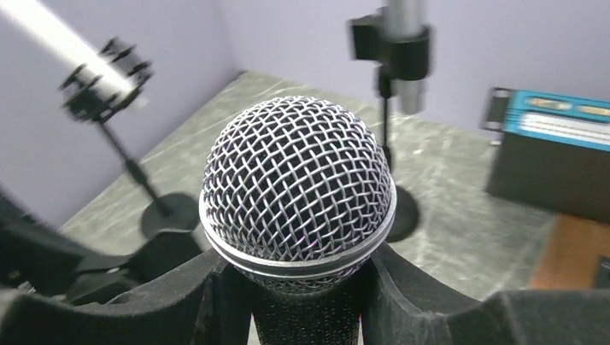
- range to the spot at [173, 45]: 824 millimetres
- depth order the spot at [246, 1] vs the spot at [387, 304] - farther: The spot at [246, 1]
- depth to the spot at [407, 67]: 340 millimetres
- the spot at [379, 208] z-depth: 86 millimetres
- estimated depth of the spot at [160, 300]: 73 millimetres
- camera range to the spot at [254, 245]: 83 millimetres
